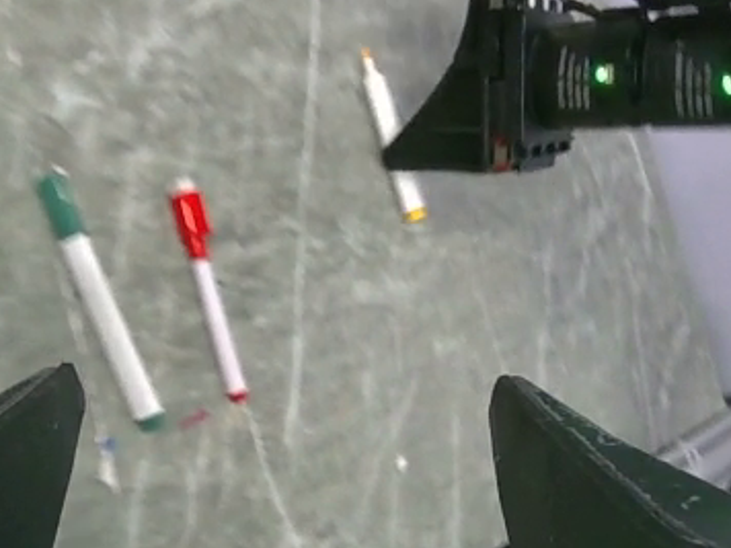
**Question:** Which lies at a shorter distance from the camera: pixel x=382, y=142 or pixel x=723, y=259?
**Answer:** Pixel x=382, y=142

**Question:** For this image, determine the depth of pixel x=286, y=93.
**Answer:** ~18.4 inches

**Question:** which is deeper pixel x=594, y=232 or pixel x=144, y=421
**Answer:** Pixel x=594, y=232

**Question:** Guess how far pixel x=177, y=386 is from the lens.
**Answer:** ~14.8 inches

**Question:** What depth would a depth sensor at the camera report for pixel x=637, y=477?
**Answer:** ~3.8 inches

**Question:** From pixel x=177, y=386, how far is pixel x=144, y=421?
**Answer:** ~1.0 inches

